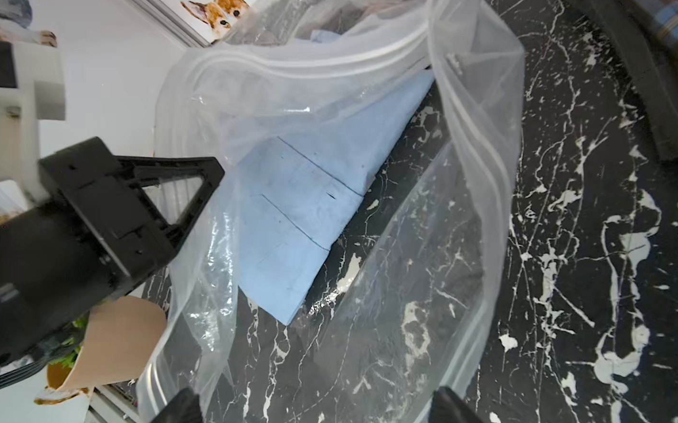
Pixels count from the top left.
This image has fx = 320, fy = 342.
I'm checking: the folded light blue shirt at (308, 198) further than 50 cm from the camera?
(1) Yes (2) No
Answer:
2
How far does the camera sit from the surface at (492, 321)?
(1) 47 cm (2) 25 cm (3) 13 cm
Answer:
2
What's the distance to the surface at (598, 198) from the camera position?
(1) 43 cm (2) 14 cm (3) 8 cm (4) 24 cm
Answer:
4
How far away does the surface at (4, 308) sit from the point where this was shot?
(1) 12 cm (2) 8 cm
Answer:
1
